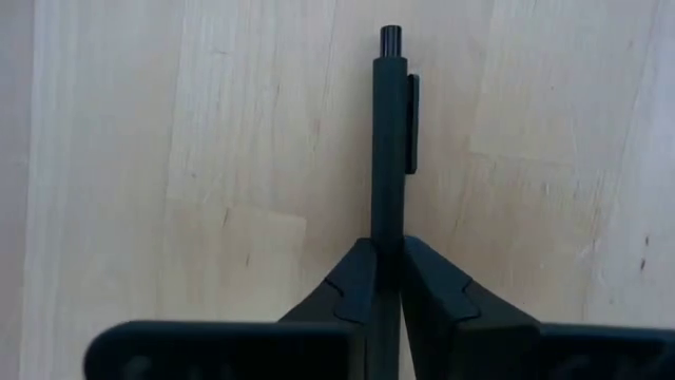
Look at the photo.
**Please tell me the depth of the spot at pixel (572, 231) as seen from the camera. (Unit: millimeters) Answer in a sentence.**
The spot at pixel (572, 231) lies at roughly 103 mm from the camera.

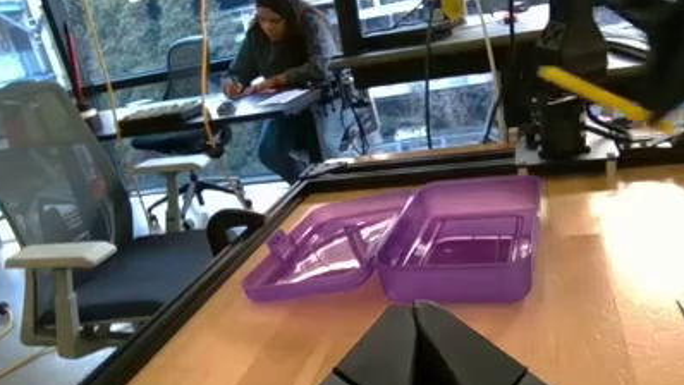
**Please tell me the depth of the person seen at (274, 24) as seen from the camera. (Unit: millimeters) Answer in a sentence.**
The person seen at (274, 24) lies at roughly 2929 mm from the camera.

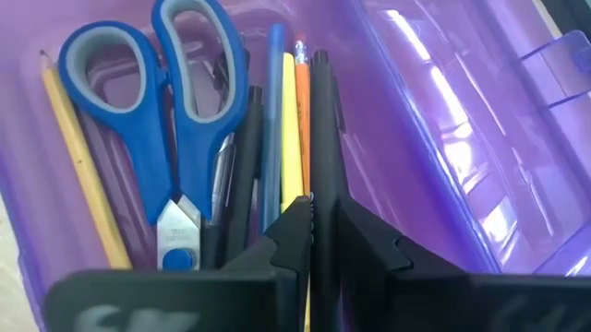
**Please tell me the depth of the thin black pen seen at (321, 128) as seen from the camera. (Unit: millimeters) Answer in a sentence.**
The thin black pen seen at (321, 128) lies at roughly 129 mm from the camera.

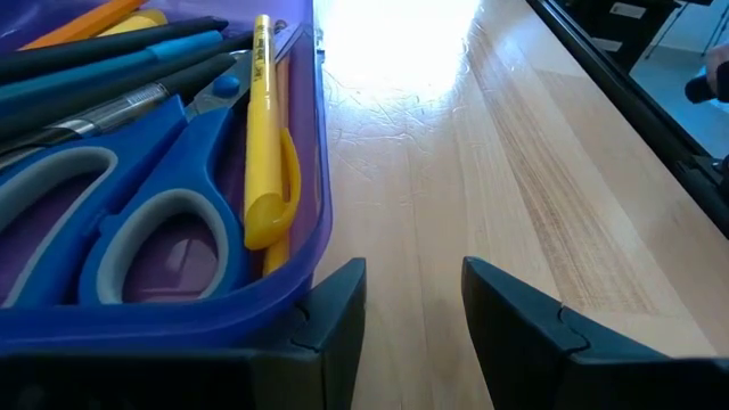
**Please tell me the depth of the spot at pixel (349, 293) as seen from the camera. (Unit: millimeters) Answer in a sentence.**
The spot at pixel (349, 293) lies at roughly 79 mm from the camera.

